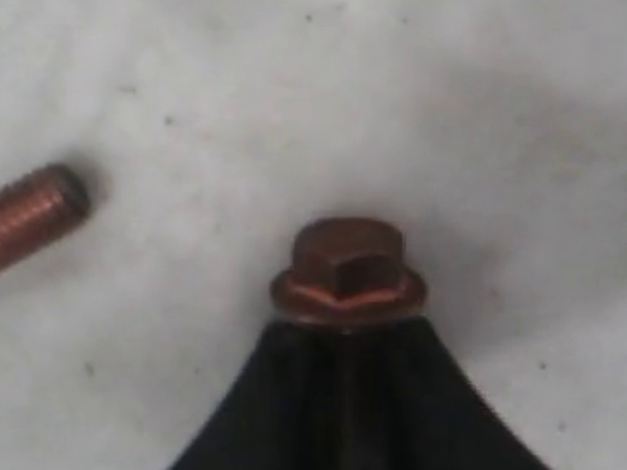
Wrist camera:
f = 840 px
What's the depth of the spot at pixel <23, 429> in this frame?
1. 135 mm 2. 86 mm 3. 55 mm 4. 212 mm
1.
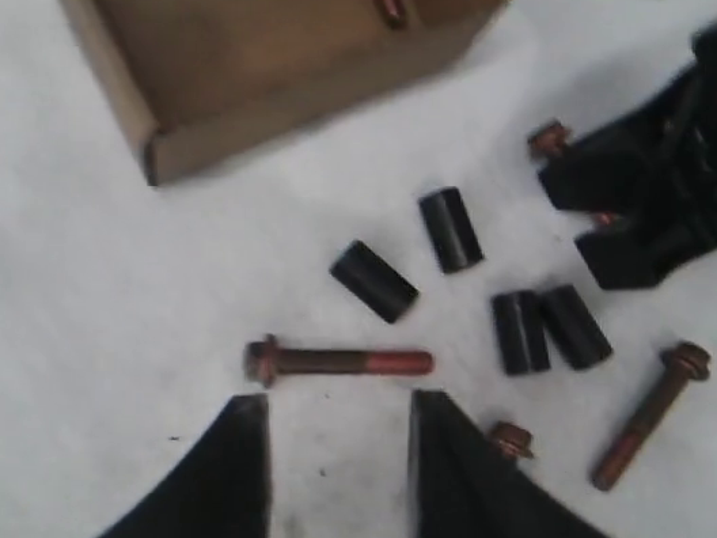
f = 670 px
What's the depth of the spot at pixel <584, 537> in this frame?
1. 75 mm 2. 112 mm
1.
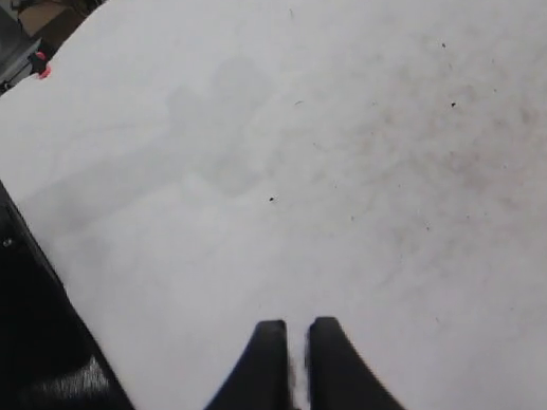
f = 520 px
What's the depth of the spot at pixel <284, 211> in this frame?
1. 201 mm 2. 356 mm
2.
